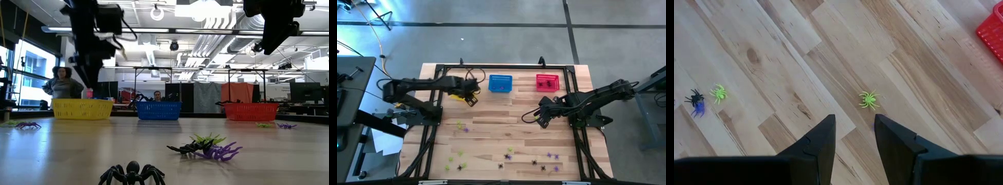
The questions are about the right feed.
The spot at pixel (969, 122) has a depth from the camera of 10 in.
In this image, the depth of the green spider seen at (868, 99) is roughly 10 in.
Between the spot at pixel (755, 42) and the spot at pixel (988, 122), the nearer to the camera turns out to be the spot at pixel (988, 122).
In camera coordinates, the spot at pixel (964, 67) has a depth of 10 in.
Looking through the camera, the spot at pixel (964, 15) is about 10 in away.
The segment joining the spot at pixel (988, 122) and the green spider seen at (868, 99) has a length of 7 in.
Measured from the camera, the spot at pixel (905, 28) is 10 in away.
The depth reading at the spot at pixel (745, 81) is 11 in.
